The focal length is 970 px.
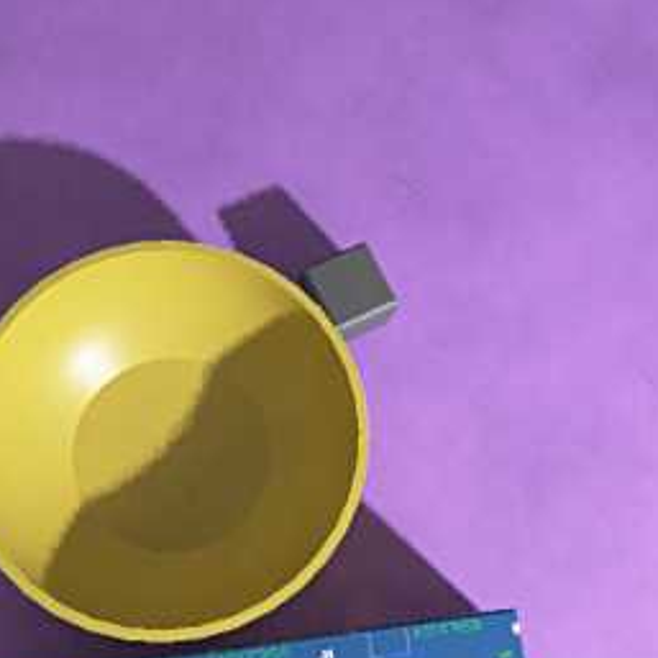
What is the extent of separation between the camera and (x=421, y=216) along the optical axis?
351 mm

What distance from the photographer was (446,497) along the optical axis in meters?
0.32

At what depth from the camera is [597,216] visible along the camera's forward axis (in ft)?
1.18

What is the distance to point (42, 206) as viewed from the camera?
0.34 metres

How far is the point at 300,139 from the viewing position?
35.5cm

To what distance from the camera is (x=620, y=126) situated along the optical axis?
372 mm

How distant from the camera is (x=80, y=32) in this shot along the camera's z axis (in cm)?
35.8
